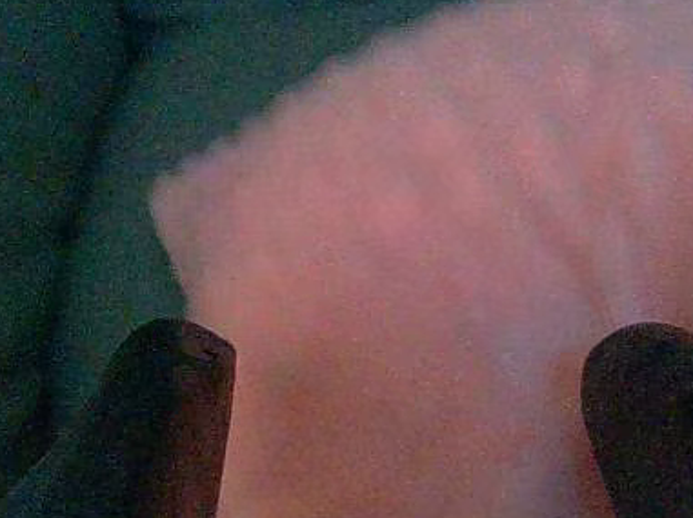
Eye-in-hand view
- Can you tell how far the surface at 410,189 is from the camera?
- ~15.3 centimeters.
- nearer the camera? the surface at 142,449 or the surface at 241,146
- The surface at 142,449.
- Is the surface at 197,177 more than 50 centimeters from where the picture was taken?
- No.
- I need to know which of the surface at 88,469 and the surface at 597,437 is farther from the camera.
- The surface at 597,437.
